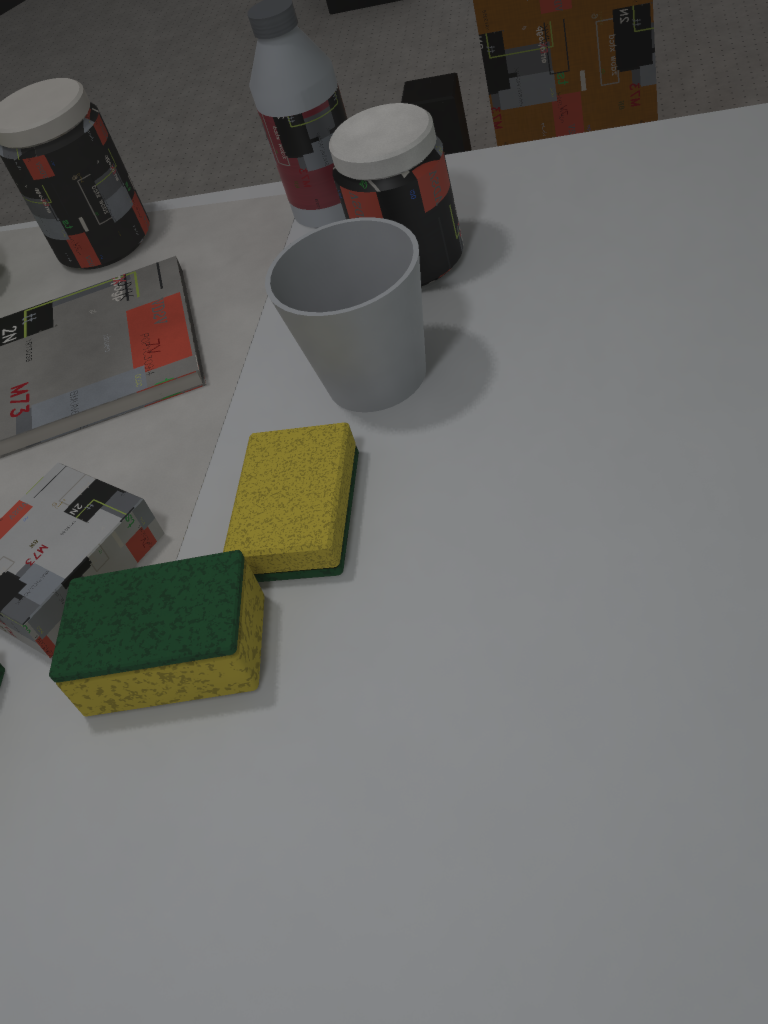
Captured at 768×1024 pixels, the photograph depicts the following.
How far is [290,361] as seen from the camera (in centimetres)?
65.7

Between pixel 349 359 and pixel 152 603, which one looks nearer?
pixel 152 603

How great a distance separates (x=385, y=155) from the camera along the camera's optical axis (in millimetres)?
606

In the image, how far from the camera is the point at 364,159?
609 mm

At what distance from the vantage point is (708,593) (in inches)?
18.63

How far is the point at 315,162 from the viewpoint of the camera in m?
0.712

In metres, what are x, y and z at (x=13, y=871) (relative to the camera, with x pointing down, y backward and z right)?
(0.160, -0.463, -0.165)

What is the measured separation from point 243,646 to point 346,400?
0.595ft

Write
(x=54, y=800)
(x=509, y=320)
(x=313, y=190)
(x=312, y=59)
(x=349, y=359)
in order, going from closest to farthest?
(x=54, y=800) < (x=349, y=359) < (x=509, y=320) < (x=312, y=59) < (x=313, y=190)

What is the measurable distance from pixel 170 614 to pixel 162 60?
331.4cm

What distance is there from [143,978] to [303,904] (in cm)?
7.0

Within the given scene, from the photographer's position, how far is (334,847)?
0.435 metres

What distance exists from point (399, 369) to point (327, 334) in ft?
0.174

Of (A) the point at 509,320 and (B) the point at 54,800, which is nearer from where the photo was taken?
(B) the point at 54,800

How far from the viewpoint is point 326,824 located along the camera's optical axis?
0.442 m

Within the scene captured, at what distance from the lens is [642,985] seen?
1.221ft

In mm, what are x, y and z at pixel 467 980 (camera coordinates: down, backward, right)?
(175, -387, 31)

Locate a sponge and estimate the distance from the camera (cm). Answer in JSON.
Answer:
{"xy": [160, 634], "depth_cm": 48.3}
